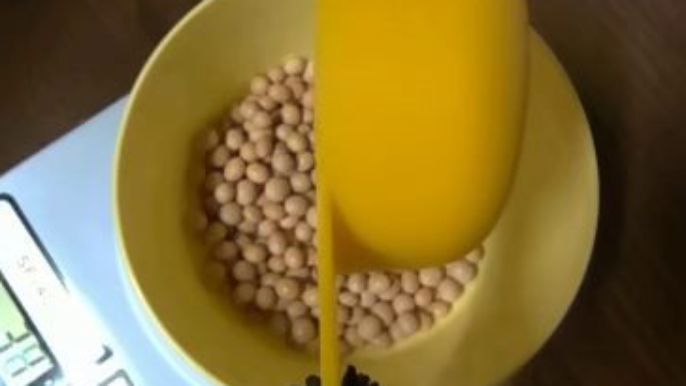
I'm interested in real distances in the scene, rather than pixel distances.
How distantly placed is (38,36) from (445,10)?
202 mm

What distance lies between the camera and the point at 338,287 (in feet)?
0.59

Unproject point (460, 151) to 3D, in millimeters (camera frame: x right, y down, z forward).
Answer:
(17, -6, 91)

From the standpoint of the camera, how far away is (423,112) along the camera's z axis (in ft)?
0.29

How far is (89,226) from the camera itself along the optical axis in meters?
0.20

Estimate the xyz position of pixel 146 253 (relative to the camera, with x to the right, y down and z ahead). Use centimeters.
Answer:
(-4.9, 1.5, 14.8)

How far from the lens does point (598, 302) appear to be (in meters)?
0.23

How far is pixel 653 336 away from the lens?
0.23 metres

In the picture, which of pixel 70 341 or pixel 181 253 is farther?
pixel 70 341

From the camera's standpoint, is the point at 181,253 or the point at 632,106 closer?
the point at 181,253

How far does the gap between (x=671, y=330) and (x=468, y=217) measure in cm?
18.2

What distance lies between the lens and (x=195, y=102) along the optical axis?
16.9 cm

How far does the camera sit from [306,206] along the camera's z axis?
0.18 meters

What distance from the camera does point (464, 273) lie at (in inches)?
7.35

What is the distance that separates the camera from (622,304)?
23.5 centimetres

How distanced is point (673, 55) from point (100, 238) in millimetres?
234

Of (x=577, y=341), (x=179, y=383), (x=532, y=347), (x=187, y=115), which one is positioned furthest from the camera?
(x=577, y=341)

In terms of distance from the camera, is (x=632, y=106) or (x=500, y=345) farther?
(x=632, y=106)

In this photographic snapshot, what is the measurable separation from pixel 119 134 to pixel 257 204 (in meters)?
0.05

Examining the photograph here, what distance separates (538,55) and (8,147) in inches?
7.56

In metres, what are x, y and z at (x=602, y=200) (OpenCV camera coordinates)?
(0.101, 0.003, 0.242)

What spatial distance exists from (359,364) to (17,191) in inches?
5.12

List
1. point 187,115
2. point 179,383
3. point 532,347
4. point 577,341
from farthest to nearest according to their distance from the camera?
point 577,341, point 179,383, point 187,115, point 532,347
